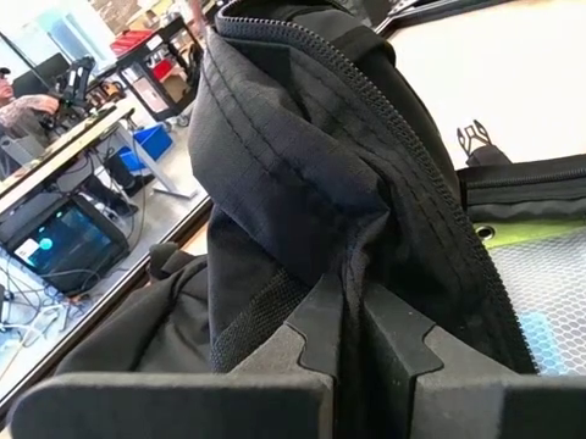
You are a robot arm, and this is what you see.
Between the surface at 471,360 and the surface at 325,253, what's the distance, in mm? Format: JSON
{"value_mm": 64}

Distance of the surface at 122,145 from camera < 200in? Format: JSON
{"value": true}

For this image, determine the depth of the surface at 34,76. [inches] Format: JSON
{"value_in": 117.5}

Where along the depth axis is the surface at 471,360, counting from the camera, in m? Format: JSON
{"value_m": 0.060}

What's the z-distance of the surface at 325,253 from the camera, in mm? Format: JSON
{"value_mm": 120}

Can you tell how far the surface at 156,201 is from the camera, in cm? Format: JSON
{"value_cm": 314.6}

